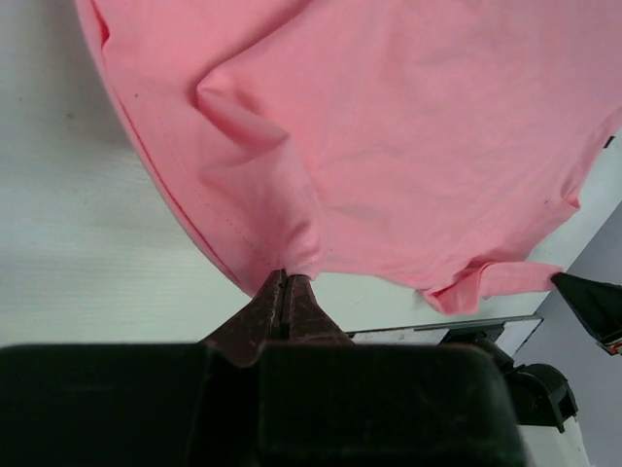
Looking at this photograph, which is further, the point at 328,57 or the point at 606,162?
the point at 606,162

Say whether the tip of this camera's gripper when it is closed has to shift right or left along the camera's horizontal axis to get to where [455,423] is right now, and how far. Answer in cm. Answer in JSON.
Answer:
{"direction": "right", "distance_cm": 1.8}

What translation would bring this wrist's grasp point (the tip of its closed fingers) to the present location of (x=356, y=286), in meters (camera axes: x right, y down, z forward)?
(0.053, 0.028, 0.195)

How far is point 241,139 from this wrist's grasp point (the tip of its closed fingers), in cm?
7.9

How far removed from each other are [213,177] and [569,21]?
314 millimetres

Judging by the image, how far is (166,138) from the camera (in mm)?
170

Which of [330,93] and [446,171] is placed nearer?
[330,93]

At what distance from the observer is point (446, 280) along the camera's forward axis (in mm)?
418

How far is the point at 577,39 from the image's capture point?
32.0 cm

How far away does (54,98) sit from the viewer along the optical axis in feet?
0.496

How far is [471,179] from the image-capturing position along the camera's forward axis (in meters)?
0.345

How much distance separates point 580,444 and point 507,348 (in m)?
0.290

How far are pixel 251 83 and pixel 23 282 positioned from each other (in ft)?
0.484

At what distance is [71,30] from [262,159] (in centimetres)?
9.1

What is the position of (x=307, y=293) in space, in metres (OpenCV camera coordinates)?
(0.001, 0.017, 0.117)

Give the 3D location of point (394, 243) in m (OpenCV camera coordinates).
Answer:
(0.078, 0.006, 0.330)

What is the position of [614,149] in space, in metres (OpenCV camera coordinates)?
(0.416, -0.117, 0.505)

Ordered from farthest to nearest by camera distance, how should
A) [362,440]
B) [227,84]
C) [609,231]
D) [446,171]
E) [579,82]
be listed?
[609,231] > [579,82] > [446,171] > [227,84] > [362,440]

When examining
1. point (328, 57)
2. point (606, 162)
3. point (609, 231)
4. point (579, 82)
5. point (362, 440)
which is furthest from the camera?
point (609, 231)

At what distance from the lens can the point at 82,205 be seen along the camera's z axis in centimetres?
17.9

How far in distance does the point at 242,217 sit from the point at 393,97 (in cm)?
12.8

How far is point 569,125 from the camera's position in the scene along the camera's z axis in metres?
0.391

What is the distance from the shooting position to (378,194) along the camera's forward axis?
0.934 ft

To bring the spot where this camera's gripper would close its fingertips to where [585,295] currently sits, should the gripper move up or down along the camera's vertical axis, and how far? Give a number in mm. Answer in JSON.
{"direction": "down", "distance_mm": 49}

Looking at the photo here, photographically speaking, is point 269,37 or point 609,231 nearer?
point 269,37

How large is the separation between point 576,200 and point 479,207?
209mm

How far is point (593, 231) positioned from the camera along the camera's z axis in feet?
2.166
